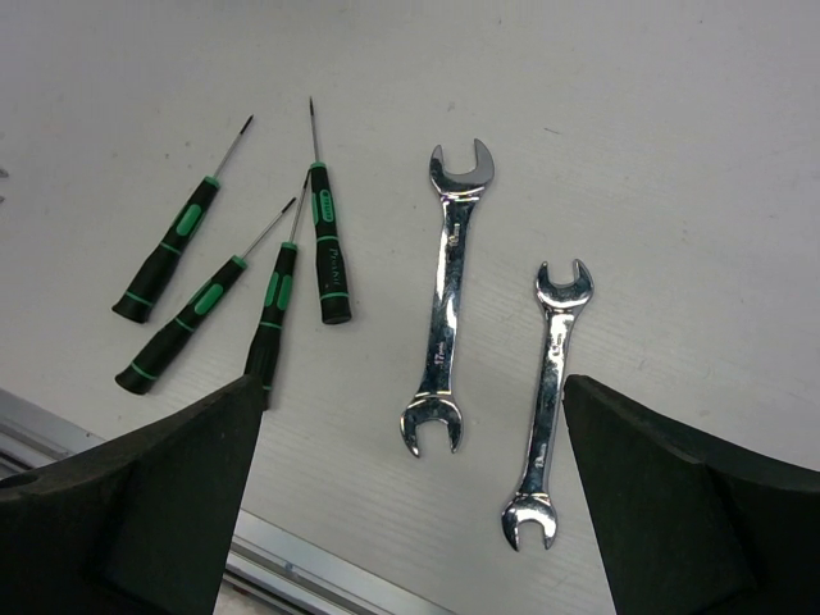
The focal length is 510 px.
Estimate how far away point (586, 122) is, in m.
0.298
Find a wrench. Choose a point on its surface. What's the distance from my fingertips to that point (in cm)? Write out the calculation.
Where the fingertips would meet: at (409, 390), depth ≈ 14.9 cm
Wrench: at (561, 301), depth ≈ 28.0 cm
Forward = object depth - fingertip depth = 28.0 - 14.9 = 13.1 cm
Right of the fingertips ≈ 8.3 cm
Down from the fingertips ≈ -2.8 cm
Straight-line distance = √(forward² + right² + down²) = √(13.1² + 8.3² + (-2.8)²) = 15.8 cm
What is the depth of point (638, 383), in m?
0.270
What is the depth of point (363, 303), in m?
0.293
